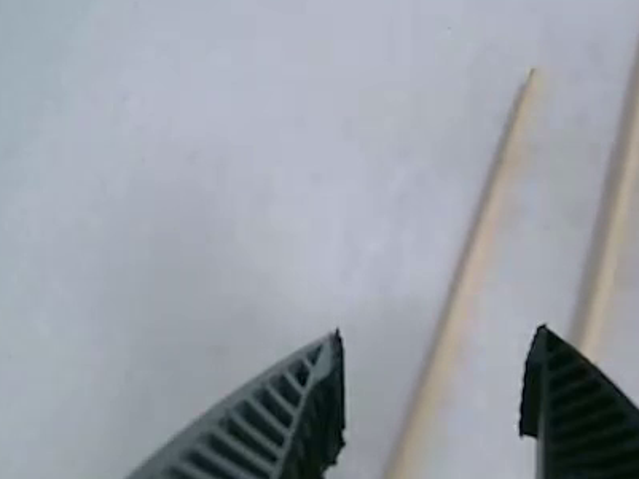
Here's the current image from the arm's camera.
Operator: How far is it from the spot at pixel <536, 381> over to the spot at pixel <203, 40>?
(a) 14.0 inches
(b) 8.0 inches
Robot: b
Operator: between the spot at pixel <180, 15> and the spot at pixel <622, 77> which is further from camera
(a) the spot at pixel <180, 15>
(b) the spot at pixel <622, 77>
Robot: a
Operator: The spot at pixel <555, 42> is how far from the camera?
(a) 13.3 inches
(b) 8.7 inches
(c) 20.3 inches
(d) 30.9 inches
Robot: b
Operator: So how far away from us is the spot at pixel <117, 447> in this picture?
(a) 8.4 inches
(b) 12.4 inches
Robot: a
Operator: Give me the depth of the spot at pixel <536, 381>.
(a) 3.3 inches
(b) 4.7 inches
(c) 2.3 inches
(d) 6.6 inches
Robot: b
